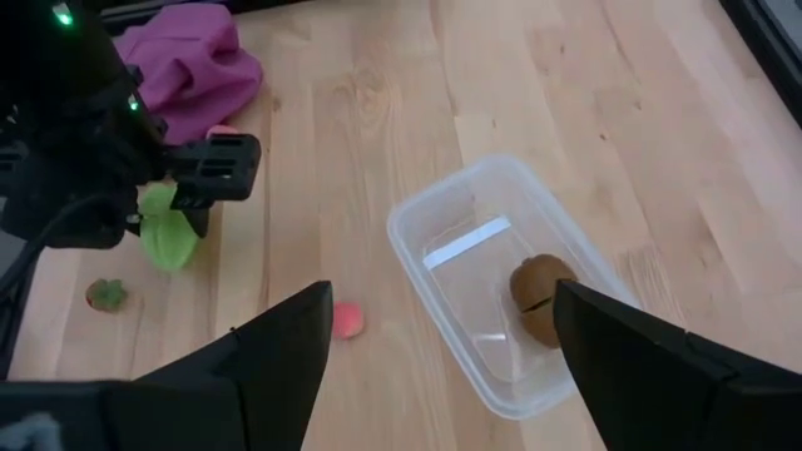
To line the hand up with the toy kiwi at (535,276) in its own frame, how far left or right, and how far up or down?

The gripper should go 8.4 centimeters to the right and 7.7 centimeters down.

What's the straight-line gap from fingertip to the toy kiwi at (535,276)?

I'd put it at 19.8 centimeters.

